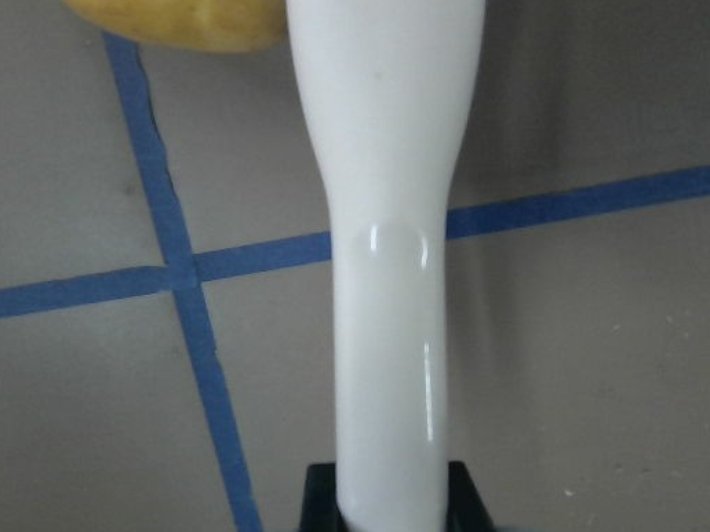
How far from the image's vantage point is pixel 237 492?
23.7 centimetres

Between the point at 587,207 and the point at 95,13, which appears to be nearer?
the point at 95,13

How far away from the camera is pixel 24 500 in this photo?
0.23 meters

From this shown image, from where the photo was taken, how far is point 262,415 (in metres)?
0.23

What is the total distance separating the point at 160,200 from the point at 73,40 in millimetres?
52

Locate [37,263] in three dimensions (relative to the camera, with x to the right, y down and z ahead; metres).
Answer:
(-0.103, -0.001, 0.204)

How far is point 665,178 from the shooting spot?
208 mm

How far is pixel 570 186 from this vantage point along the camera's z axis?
0.679ft

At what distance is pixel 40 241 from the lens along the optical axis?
0.20m

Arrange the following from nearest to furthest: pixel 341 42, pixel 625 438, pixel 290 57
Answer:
pixel 341 42, pixel 290 57, pixel 625 438

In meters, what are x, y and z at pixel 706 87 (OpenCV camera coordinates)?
(0.108, -0.055, 0.200)

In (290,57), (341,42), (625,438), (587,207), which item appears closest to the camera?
(341,42)

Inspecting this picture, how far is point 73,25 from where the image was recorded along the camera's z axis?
18.2 cm

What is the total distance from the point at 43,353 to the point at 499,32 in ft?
0.59

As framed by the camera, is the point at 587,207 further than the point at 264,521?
No

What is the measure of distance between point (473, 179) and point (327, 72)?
9.4 centimetres

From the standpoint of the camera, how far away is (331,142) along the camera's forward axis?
12.4cm

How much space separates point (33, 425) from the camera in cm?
22.3

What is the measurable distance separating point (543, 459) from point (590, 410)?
1.01 inches

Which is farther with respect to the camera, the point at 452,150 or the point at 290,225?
the point at 290,225

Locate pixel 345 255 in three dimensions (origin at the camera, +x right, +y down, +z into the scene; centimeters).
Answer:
(-0.2, -0.2, 12.5)

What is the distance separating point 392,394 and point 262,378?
108mm

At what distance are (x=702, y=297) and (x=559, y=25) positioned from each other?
0.11 metres
